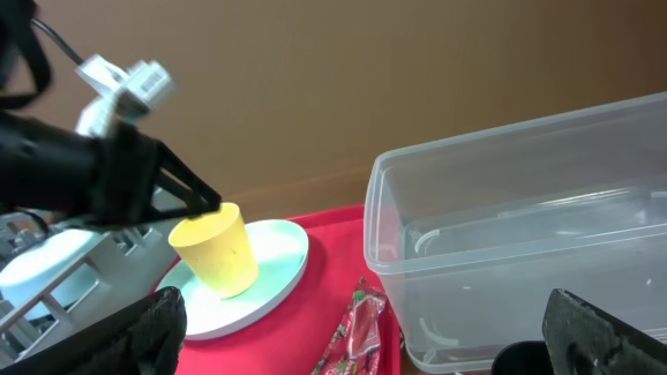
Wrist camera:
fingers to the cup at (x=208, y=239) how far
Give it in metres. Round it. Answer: Something like 0.31 m.
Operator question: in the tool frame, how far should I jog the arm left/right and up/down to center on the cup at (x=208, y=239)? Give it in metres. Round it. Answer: The alignment correction needed for the cup at (x=208, y=239) in the end effector's frame is 0.15 m left and 0.14 m down.
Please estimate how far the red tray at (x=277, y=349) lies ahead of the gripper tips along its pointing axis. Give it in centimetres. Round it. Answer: Something like 16 cm.
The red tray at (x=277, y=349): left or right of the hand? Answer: From what I can see, left.
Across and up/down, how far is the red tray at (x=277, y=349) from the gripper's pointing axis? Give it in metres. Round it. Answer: Move the gripper 0.08 m left and 0.21 m down.
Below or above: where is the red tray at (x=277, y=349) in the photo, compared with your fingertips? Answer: The red tray at (x=277, y=349) appears below the fingertips in the photo.
